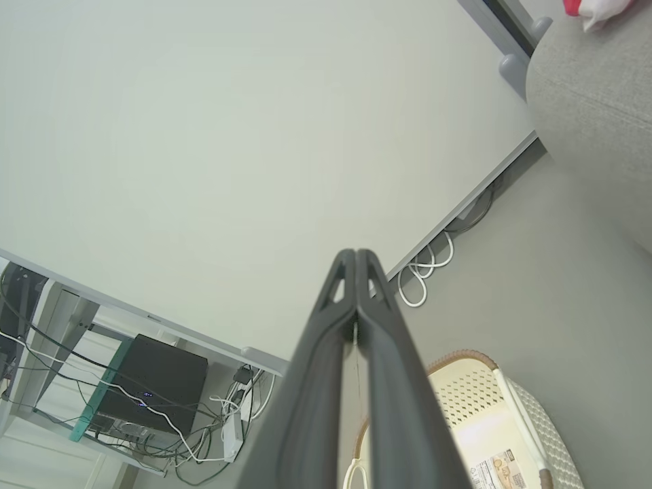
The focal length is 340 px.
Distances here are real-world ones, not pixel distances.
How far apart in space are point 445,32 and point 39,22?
25.82 inches

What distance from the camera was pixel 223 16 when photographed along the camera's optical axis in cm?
53.4

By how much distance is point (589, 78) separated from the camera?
25.0 centimetres

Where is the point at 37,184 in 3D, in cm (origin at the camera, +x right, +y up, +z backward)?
(-56.4, 11.8, -68.4)

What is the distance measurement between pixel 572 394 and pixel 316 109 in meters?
0.62

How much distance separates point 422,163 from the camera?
2.225ft

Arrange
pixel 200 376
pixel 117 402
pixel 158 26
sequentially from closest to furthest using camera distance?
pixel 158 26 → pixel 117 402 → pixel 200 376

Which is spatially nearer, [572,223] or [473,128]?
[572,223]

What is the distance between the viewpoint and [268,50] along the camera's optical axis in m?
0.56

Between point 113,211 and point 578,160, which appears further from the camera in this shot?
point 113,211

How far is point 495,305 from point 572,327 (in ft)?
0.50

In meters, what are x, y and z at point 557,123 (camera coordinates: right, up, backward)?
(0.229, 0.121, -0.304)

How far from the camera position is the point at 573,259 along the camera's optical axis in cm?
52.6

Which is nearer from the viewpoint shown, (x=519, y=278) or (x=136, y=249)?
(x=519, y=278)

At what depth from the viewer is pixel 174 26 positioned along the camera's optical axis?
54.1cm

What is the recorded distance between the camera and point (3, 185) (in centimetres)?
68.2

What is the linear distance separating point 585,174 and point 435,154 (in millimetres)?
388

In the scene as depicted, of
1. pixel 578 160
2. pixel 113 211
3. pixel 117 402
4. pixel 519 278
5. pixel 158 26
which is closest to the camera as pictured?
pixel 578 160

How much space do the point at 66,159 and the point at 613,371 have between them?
97.4 centimetres

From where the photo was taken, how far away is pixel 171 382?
1866 millimetres

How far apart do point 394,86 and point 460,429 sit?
612mm

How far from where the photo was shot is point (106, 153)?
2.144 ft

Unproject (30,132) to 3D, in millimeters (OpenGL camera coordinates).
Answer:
(-534, 203, -627)
